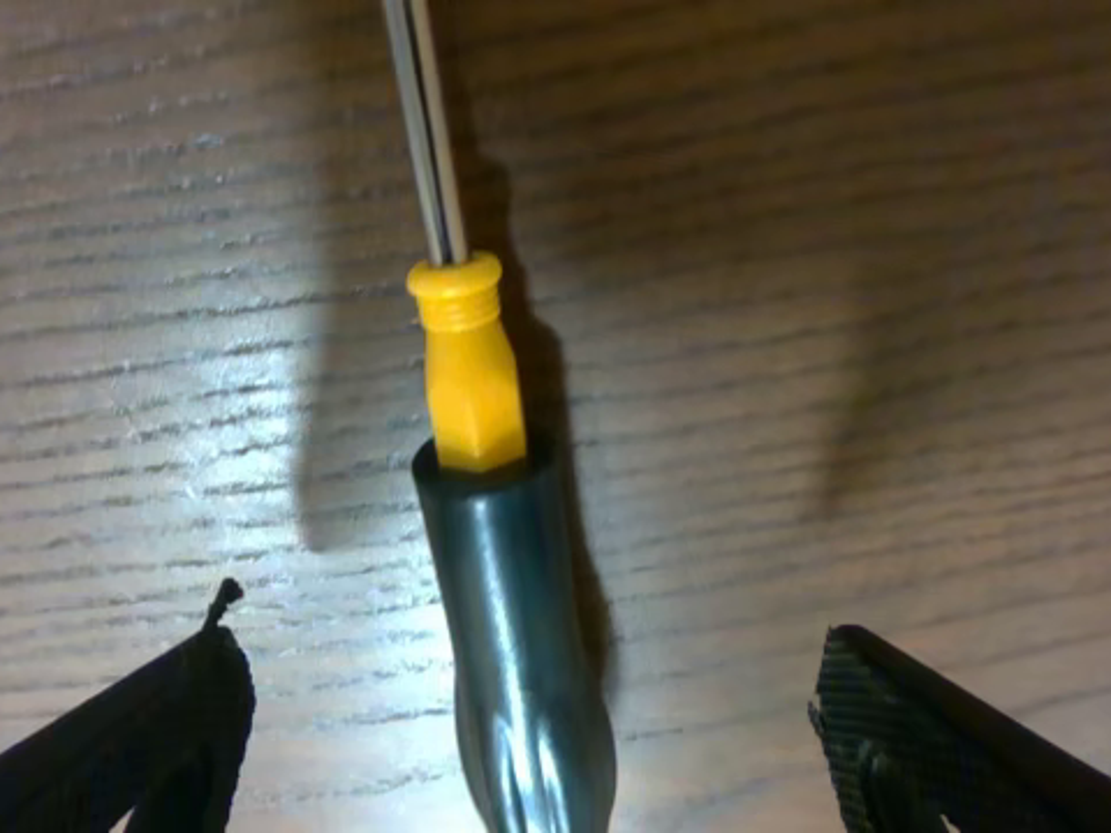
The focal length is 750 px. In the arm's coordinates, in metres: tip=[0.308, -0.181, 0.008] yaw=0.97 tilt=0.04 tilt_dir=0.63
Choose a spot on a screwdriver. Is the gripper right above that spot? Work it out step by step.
Screwdriver: pixel (538, 750)
Spot straight below the gripper: (525, 662)
Offset right in the picture ≈ 0.002 m
Offset up in the picture ≈ -0.016 m
Picture right, in the arm's axes = (cos(yaw), sin(yaw)) = (cos(0.97), sin(0.97)) = (0.565, 0.825)
Picture up, in the arm's axes = (-sin(yaw), cos(yaw)) = (-0.825, 0.565)
Move = offset right × picture right + offset up × picture up = 0.002 × (0.565, 0.825) + (-0.016) × (-0.825, 0.565) = (0.014, -0.007) m
New position = tip + move = (0.308, -0.181) + (0.014, -0.007) = (0.322, -0.188) m
Distance to move = √(0.014² + (-0.007)²) = 0.016 m
Lined up (within 0.02 m)? 0.016 < 0.02, so yes
